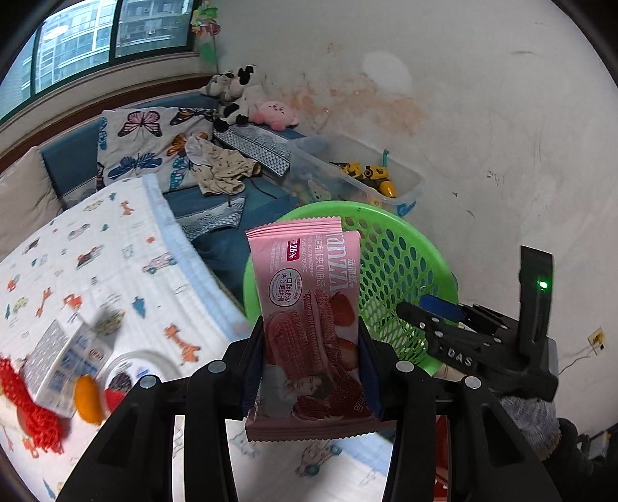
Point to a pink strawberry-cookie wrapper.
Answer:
(309, 309)

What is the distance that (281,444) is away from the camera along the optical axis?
0.166m

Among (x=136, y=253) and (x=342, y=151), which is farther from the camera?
(x=342, y=151)

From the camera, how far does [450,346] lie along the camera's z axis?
0.143 metres

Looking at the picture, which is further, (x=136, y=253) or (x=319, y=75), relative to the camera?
(x=319, y=75)

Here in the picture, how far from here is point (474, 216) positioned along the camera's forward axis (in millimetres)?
686

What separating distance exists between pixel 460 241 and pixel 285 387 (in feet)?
2.959

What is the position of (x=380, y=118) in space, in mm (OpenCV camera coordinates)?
(275, -547, 752)

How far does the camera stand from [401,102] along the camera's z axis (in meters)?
0.662

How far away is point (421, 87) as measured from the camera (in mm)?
579

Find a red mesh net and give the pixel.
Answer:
(31,406)

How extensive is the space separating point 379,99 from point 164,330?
0.944 metres

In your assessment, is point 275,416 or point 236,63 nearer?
point 275,416

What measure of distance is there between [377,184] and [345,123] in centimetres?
32.9

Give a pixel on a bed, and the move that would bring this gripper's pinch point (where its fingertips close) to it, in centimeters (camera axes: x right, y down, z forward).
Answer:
[116, 247], offset (-28.3, -5.7, 13.6)

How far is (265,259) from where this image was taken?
0.103 m

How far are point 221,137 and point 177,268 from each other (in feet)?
3.392

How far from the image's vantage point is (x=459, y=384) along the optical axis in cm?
6.4

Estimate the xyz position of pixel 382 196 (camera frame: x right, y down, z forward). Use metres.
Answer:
(0.200, -0.176, 0.598)

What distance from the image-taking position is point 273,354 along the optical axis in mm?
97

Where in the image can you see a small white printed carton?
(66, 359)
